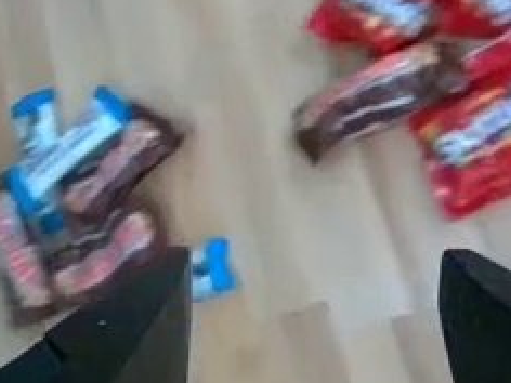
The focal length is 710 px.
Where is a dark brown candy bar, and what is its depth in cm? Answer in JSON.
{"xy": [416, 74], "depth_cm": 35.2}
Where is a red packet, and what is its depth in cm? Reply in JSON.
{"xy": [503, 137], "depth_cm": 34.0}
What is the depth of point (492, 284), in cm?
9.0
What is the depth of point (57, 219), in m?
0.447
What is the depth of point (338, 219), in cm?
37.9
